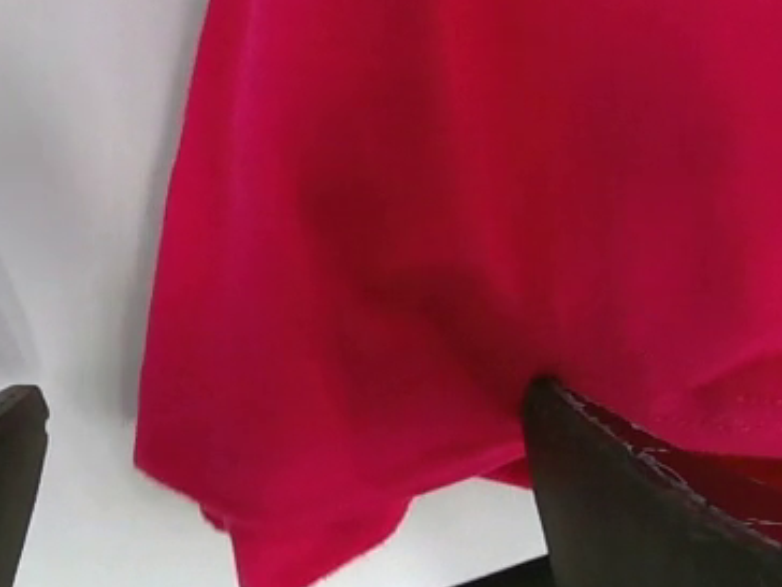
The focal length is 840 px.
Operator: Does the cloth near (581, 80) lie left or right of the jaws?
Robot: With the gripper as reference, the cloth near (581, 80) sits to the right.
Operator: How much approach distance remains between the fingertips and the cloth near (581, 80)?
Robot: The cloth near (581, 80) lies ahead of the gripper tips, along the gripper axis, by 25 millimeters.
